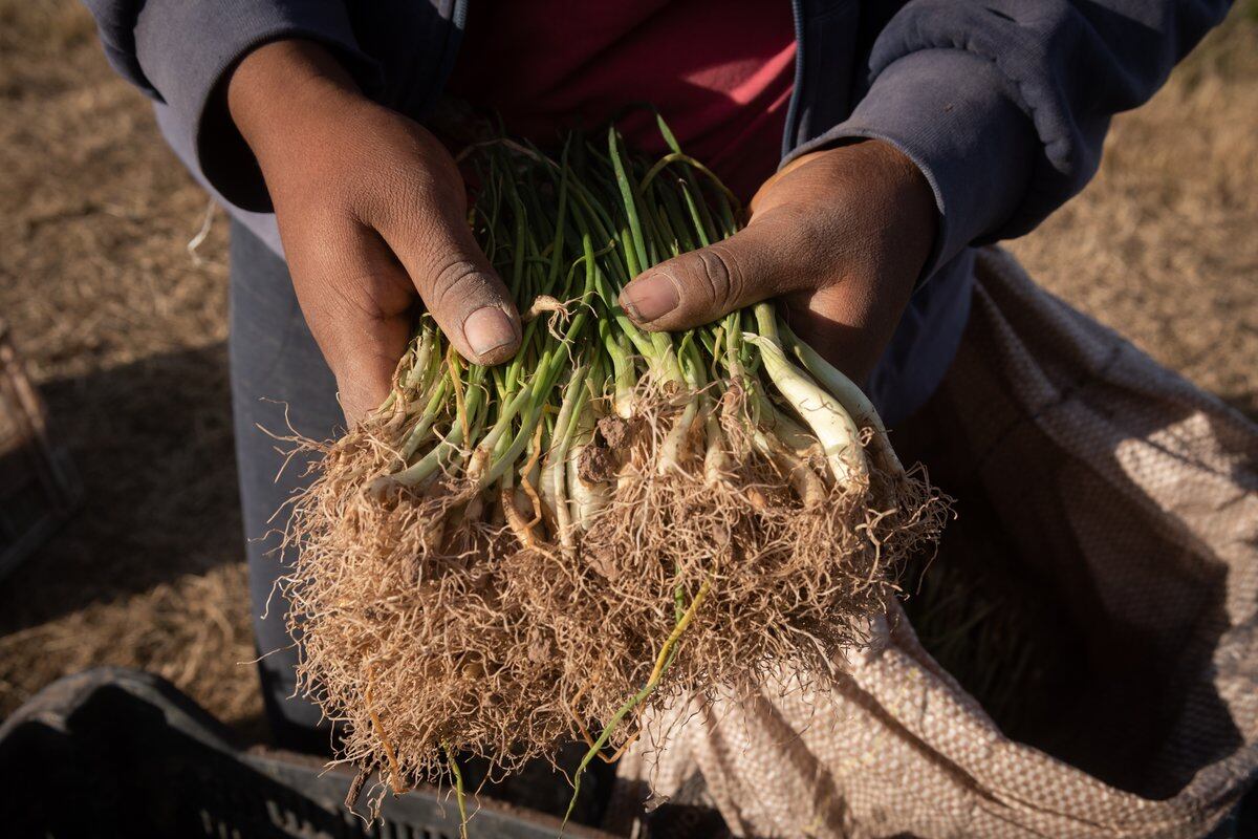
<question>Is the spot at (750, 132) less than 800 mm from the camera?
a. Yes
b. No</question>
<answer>a.</answer>
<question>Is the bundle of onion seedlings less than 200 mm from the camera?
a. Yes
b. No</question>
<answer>b.</answer>
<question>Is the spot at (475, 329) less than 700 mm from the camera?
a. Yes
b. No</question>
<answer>a.</answer>
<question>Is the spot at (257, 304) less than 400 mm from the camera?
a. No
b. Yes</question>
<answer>a.</answer>
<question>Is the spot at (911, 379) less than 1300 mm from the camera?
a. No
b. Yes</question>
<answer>b.</answer>
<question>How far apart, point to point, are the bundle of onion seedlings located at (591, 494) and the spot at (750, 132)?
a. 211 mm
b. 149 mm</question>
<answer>a.</answer>
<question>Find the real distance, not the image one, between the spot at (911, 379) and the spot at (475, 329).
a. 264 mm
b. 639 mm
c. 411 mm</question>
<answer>a.</answer>
